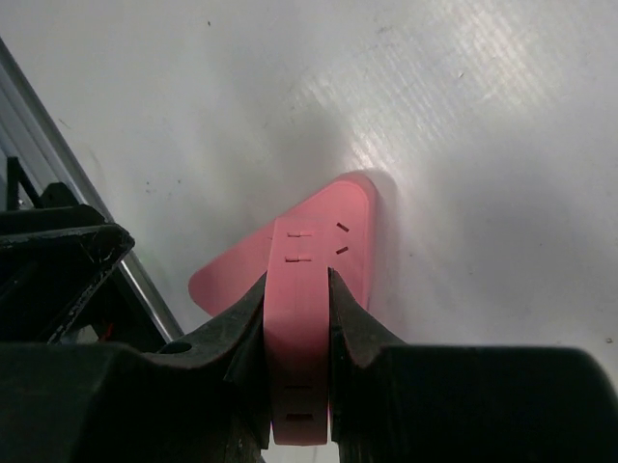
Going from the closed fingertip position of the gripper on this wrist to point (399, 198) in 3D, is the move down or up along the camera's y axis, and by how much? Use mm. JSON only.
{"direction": "up", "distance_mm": 37}

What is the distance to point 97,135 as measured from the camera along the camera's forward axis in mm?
323

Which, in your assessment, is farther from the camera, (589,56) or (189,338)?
(589,56)

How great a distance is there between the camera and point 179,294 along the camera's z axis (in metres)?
0.328

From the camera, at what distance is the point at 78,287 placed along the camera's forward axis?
0.152m

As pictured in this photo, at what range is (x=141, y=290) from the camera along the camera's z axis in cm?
34.2

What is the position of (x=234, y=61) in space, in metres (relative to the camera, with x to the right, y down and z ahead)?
(-0.055, -0.112, 0.251)

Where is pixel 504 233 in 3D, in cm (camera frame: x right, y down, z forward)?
(10.3, 0.2, 20.7)

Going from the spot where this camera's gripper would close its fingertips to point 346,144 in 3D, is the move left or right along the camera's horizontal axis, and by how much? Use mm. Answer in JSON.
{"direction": "right", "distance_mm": 23}

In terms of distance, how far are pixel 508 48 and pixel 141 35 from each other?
0.815 feet

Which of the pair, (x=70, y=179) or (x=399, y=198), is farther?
(x=70, y=179)

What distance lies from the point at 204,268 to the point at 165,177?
10.3 centimetres

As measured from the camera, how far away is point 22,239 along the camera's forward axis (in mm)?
137

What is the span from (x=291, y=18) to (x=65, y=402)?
0.243 meters

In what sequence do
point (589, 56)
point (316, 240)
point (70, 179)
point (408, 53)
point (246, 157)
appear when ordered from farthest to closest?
1. point (70, 179)
2. point (246, 157)
3. point (408, 53)
4. point (589, 56)
5. point (316, 240)

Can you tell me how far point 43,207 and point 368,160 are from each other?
12.79 inches

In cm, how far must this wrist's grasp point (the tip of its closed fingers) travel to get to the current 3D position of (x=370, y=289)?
9.8

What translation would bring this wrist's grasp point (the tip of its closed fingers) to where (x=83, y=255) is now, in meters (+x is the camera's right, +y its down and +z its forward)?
(-0.089, -0.008, 0.003)

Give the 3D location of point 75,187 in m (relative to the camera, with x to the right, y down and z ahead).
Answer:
(-0.221, -0.039, 0.345)

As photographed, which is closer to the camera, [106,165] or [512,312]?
[512,312]

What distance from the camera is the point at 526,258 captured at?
206 millimetres

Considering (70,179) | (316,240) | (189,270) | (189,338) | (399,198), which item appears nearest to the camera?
(189,338)

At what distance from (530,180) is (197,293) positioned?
20.6cm

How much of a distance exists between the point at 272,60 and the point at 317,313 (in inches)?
7.74

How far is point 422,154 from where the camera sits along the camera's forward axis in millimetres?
216

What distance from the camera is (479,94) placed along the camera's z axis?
196mm

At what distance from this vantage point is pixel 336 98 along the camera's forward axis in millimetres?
229
